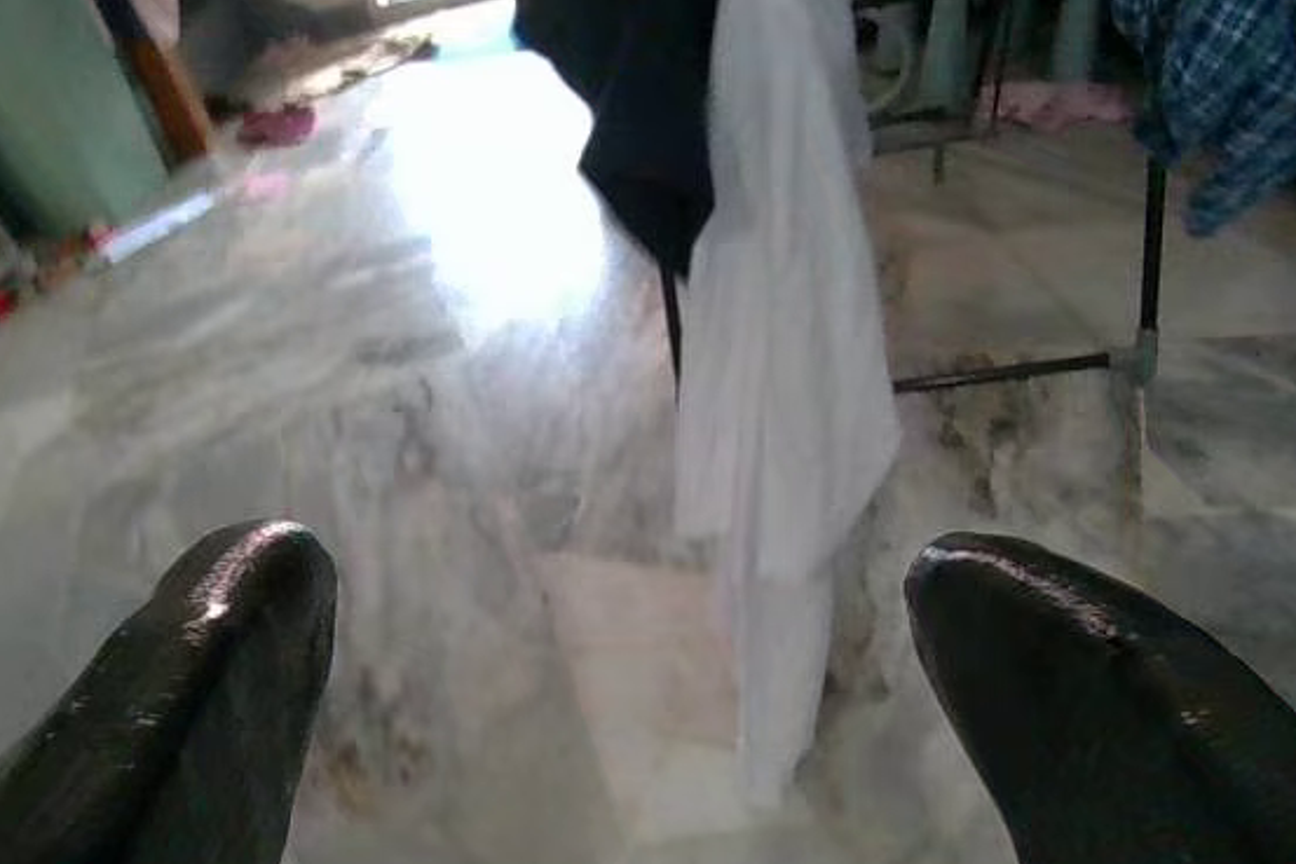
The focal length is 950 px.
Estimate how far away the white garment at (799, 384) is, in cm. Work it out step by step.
Physical span ≈ 11.1 cm
Opposite edges: (683, 384), (889, 384)
Apparent span = 889 − 683 = 206 px
Depth = focal length × physical span / apparent span = 950 × 11.1 / 206 = 51.2 cm
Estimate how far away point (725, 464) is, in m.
0.549
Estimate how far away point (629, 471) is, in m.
1.220
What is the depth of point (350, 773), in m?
0.978
